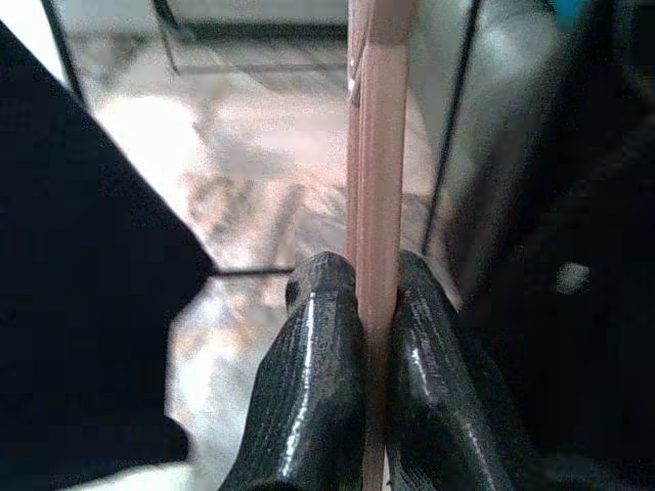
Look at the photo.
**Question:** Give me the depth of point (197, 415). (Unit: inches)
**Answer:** It's about 28.5 inches away.

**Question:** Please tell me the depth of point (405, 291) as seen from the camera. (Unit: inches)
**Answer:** Around 2.8 inches.

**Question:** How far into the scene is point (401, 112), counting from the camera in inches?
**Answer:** Maybe 2.5 inches.

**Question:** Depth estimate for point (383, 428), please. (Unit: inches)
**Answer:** I'd estimate 2.9 inches.

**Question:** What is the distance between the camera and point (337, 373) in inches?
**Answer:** I'd say 2.3 inches.

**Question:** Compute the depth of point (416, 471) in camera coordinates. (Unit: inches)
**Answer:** 2.4 inches or so.

